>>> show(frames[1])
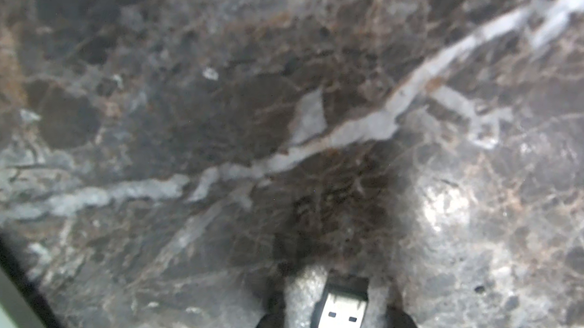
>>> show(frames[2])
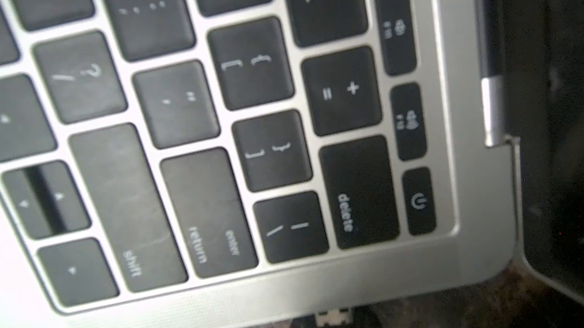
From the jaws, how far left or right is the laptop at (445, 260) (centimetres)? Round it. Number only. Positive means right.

+3

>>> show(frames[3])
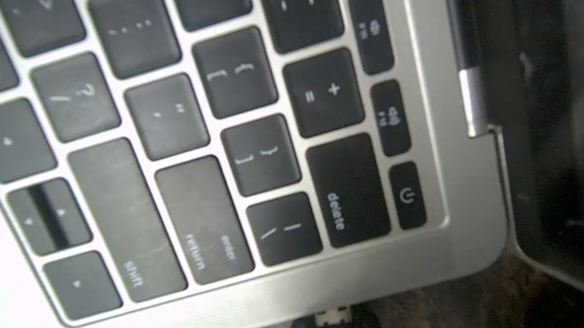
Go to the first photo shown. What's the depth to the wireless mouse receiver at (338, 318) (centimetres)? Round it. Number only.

9

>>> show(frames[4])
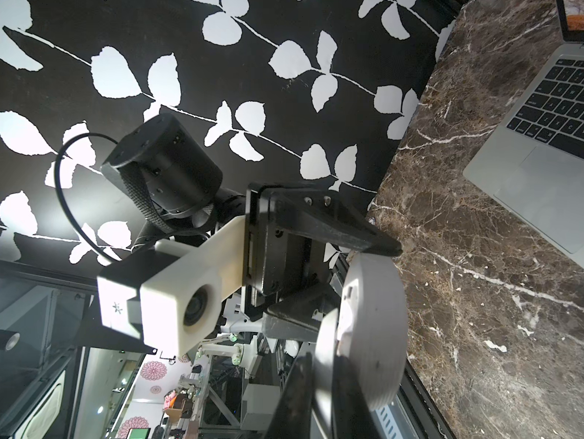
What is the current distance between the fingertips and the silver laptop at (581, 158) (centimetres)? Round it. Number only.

41

